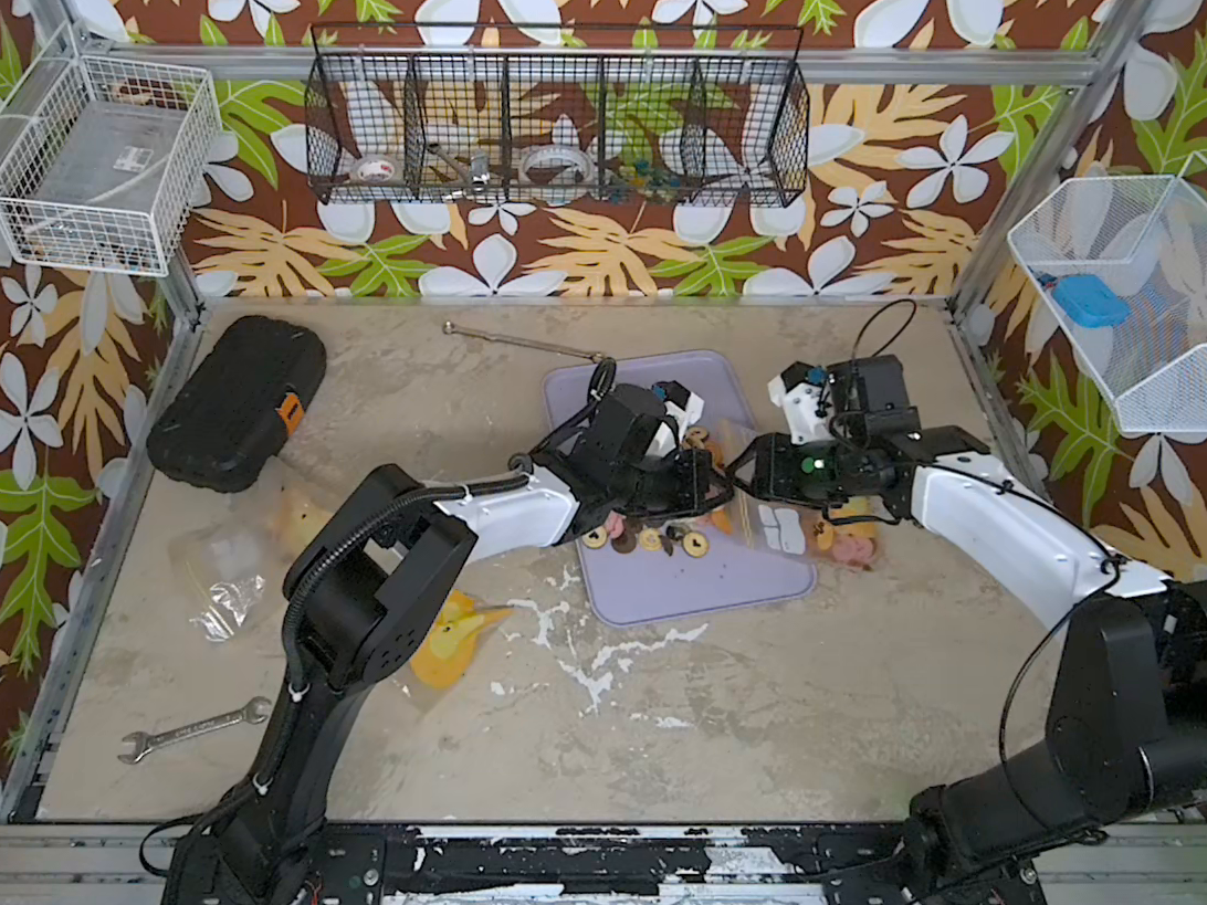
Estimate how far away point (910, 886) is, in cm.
72.9
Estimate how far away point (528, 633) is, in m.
0.91
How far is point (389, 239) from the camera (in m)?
1.19
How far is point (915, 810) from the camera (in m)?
0.70
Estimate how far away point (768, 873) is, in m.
0.77
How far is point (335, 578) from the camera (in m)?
0.56
